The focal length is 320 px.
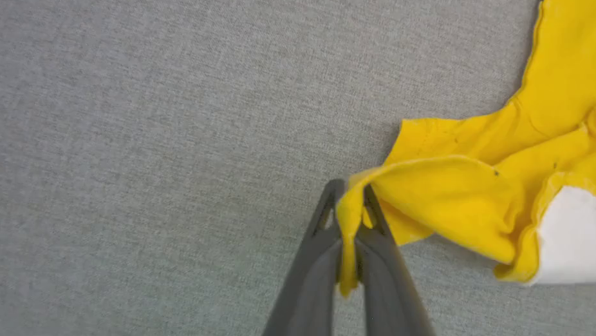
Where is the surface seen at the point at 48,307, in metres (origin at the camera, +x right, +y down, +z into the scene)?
(-0.100, 0.056, 0.134)

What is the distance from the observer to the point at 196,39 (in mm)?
150

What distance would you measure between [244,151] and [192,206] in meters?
0.032

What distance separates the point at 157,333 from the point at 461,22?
20.8 cm

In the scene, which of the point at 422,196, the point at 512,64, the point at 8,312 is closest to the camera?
the point at 422,196

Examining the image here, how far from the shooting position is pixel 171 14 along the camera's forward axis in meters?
0.152

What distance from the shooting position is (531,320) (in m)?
0.138

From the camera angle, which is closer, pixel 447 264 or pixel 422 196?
pixel 422 196

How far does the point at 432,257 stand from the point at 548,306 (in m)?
0.066

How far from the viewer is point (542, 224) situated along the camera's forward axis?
4.55 inches

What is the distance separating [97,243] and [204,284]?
0.152ft

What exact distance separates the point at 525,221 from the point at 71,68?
20.5cm

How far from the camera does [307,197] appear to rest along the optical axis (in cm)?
14.2

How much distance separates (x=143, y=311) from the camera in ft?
0.444

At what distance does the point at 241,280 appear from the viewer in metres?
0.137

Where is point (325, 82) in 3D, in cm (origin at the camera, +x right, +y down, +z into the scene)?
(1.3, -4.1, 14.9)

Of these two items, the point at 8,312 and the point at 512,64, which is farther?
the point at 512,64

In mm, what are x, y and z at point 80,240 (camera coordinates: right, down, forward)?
(-88, 30, 137)

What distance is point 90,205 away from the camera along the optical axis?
139 mm

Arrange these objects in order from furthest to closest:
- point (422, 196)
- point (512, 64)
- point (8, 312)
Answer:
point (512, 64)
point (8, 312)
point (422, 196)

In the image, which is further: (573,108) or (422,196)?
(573,108)

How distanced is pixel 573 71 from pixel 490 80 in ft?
0.162

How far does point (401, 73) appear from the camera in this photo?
152mm
